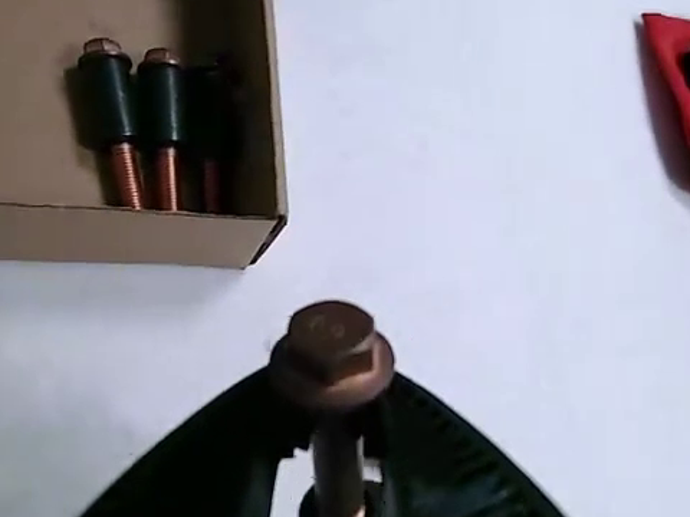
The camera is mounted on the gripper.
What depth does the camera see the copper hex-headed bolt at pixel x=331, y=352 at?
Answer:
113 mm.
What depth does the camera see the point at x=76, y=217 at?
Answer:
226 mm.
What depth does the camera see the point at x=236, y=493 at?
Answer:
92 mm.
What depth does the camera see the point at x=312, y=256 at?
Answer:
304 mm.
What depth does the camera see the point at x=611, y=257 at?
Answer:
374 mm.
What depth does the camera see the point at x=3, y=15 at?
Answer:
293 mm.
